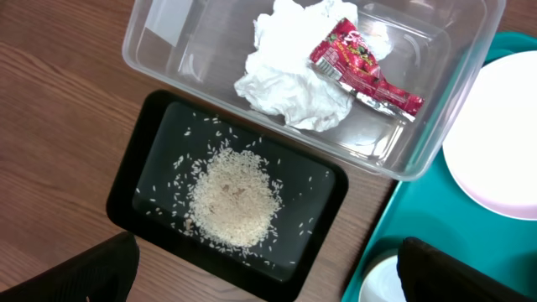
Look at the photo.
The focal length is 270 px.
Closer to the jaws, the red wrapper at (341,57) or is it the teal tray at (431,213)? -> That would be the red wrapper.
